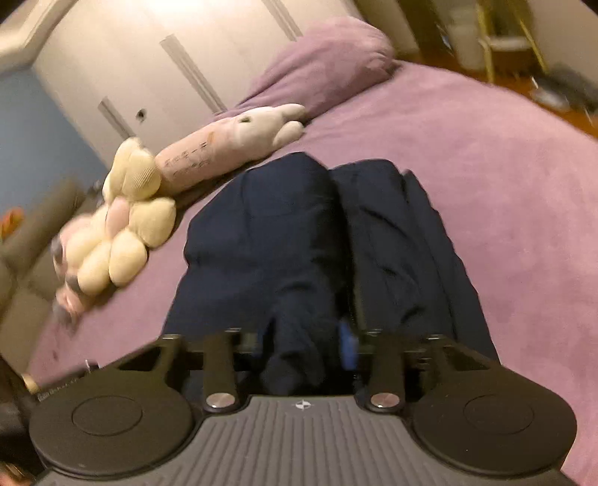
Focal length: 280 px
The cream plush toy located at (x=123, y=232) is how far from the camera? I'd estimate 752 mm.
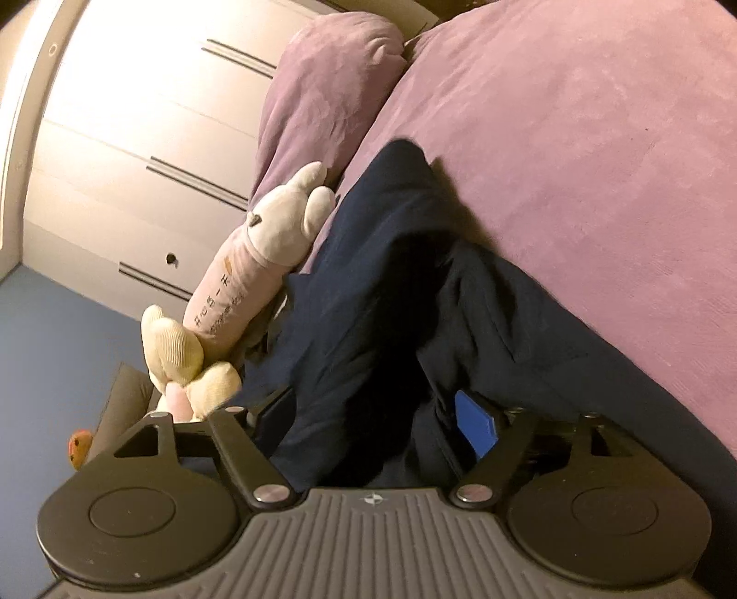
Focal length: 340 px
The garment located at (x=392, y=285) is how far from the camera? I'd estimate 163 mm.
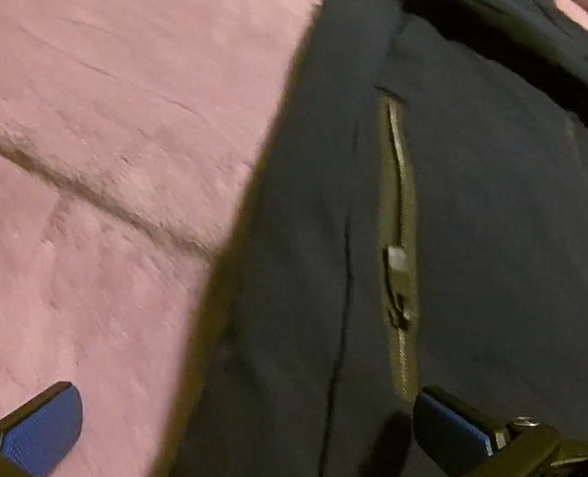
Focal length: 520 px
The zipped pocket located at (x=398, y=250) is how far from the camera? I'd estimate 200 mm.
